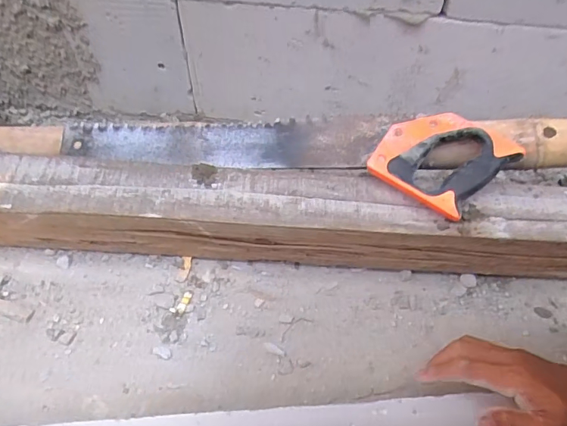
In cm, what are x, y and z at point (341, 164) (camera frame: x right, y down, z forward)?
(7.1, -6.0, 54.3)

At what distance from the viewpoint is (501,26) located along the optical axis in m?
0.575

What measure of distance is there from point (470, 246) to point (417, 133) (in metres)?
0.151

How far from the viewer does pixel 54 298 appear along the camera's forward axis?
23.02 inches

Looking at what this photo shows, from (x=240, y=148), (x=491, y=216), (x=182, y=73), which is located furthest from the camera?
(x=182, y=73)

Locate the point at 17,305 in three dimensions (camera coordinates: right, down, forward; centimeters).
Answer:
(-32.4, 11.2, 57.0)

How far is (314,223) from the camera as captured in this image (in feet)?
1.684

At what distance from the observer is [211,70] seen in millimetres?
680

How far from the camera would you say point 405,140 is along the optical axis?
526 mm

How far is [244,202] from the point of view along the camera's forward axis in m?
0.526

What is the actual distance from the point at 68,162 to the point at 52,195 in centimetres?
4.6

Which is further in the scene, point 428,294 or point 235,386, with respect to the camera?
point 428,294

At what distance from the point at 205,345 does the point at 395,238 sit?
0.858 ft

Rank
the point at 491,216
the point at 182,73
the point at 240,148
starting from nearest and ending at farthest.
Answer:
the point at 491,216
the point at 240,148
the point at 182,73

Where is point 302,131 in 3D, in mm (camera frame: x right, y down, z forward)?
(25, -102, 559)

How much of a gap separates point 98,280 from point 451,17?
22.81 inches

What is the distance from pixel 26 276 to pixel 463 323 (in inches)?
22.46

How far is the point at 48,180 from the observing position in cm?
54.2

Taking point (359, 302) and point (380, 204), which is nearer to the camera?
point (380, 204)

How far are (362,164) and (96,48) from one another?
0.433 metres

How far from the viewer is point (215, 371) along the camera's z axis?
53.3 centimetres

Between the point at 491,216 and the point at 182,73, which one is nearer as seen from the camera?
the point at 491,216

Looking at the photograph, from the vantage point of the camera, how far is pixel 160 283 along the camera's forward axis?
0.597m
